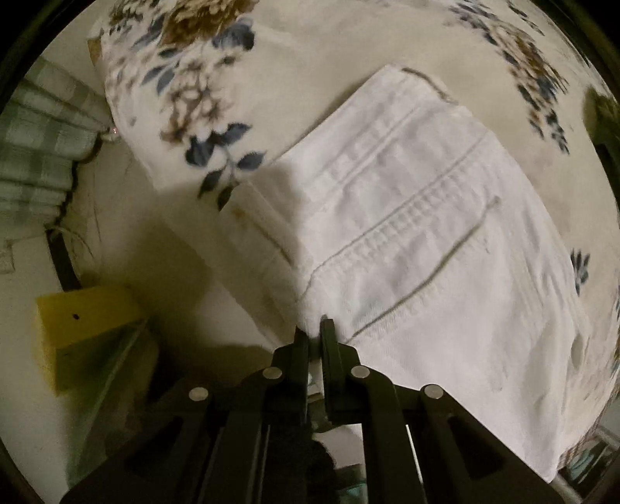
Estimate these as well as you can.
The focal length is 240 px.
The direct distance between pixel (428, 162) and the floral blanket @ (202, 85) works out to 0.138m.
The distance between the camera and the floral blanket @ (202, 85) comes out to 0.101m.
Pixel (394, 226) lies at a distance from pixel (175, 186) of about 0.119m.
